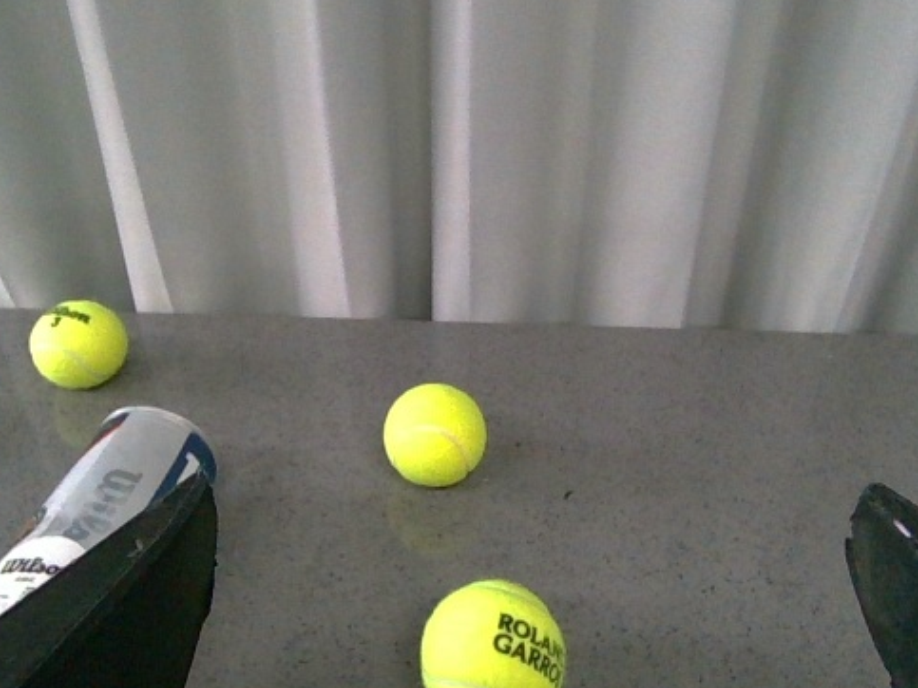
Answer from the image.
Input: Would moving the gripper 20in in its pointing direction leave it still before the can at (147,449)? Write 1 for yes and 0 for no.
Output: 0
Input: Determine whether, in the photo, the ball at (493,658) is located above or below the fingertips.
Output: Below
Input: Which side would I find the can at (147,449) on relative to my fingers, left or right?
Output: Left
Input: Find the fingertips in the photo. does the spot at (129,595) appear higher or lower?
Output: Lower
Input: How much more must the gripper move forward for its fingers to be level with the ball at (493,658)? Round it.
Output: 0.14m
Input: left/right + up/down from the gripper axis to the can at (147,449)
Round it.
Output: 0.18m left, 0.20m down
